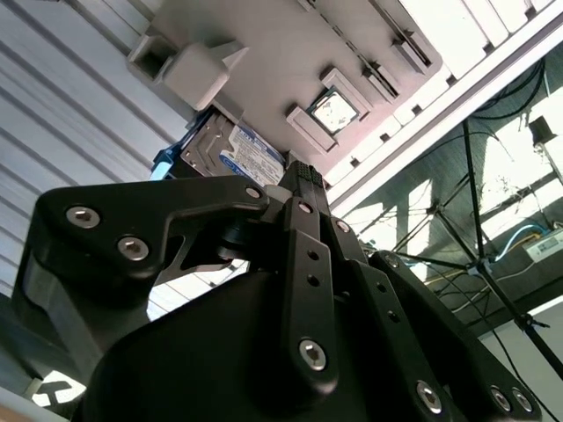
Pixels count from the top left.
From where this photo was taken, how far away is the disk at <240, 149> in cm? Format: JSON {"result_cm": 28.0}
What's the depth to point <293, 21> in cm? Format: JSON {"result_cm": 30.1}
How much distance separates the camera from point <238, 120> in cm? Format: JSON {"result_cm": 31.3}
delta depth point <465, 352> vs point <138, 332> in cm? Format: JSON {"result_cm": 2.3}
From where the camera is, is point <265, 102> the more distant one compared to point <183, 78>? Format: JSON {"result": true}
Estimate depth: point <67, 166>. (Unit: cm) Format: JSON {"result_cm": 37.8}
